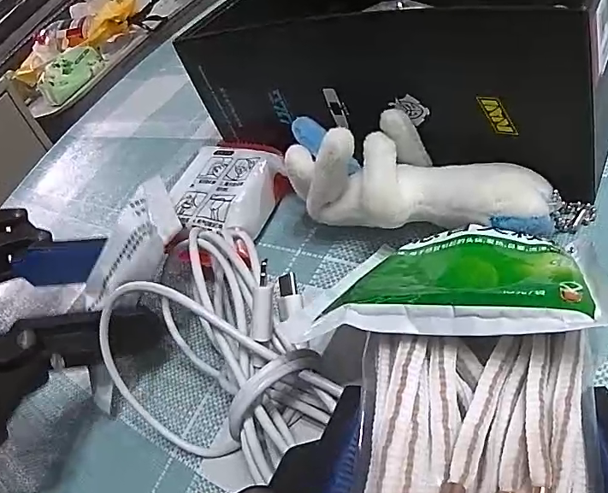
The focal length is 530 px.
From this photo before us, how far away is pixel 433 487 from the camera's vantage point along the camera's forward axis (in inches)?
3.58

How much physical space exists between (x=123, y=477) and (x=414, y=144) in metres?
0.155

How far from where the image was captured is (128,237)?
0.624ft

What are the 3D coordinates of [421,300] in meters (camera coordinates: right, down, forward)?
(0.026, 0.012, 0.114)

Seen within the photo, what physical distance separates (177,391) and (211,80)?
12.9 cm

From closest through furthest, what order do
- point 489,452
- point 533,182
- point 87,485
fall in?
1. point 489,452
2. point 533,182
3. point 87,485

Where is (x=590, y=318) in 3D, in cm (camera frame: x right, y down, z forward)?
(5.9, 1.5, 9.7)

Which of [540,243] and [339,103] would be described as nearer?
[540,243]

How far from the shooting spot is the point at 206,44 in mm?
207

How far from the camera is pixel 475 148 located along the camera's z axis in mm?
169

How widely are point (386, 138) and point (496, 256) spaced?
0.214ft

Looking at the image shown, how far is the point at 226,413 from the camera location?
16.6cm

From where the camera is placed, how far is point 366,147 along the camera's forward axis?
0.554 feet

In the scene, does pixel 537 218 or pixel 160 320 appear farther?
pixel 160 320

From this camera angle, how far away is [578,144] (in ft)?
0.469

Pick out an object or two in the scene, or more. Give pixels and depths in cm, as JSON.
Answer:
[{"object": "green packet", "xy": [475, 278], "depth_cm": 11.5}, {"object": "white plush toy", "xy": [416, 188], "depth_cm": 16.3}, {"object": "open black box", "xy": [434, 40], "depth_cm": 14.6}]

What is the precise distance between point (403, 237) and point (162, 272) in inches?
3.46

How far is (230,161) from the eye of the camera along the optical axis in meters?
0.221
